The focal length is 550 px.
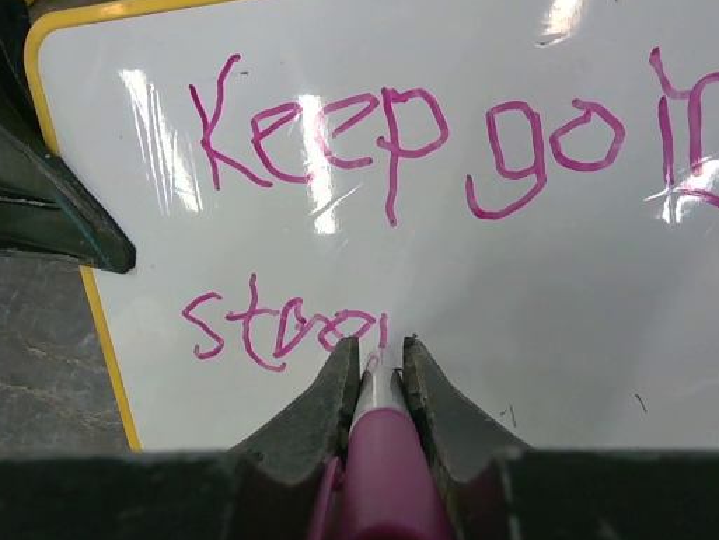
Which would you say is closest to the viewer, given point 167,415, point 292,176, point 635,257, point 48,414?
point 635,257

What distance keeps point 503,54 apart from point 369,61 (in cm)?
4.3

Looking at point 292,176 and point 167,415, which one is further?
point 167,415

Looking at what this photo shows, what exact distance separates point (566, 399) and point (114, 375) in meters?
0.21

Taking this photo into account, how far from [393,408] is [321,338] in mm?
119

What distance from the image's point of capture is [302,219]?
20.6cm

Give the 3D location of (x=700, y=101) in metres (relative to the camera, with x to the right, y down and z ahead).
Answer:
(0.097, -0.048, 0.151)

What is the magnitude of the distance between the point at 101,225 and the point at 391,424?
18.6 cm

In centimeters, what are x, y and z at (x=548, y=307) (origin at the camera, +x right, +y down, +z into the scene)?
(6.4, 1.3, 18.2)

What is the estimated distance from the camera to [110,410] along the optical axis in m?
0.33

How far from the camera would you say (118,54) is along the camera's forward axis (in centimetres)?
21.2

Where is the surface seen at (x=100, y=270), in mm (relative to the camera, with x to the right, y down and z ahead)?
(-114, 0, 247)

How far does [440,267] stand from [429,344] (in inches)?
1.20

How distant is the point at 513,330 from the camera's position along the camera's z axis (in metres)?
0.19

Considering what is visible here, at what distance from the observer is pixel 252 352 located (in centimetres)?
23.3

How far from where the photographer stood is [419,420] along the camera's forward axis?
0.10 meters

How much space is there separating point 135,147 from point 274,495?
0.21 meters

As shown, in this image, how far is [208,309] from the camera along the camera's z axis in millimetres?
234

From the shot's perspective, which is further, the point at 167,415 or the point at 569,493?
the point at 167,415

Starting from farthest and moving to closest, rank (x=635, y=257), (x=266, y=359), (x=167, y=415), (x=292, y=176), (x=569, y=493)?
(x=167, y=415)
(x=266, y=359)
(x=292, y=176)
(x=635, y=257)
(x=569, y=493)

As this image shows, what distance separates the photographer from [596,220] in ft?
0.56

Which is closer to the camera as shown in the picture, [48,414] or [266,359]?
[266,359]

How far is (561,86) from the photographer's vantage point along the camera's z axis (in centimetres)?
16.2
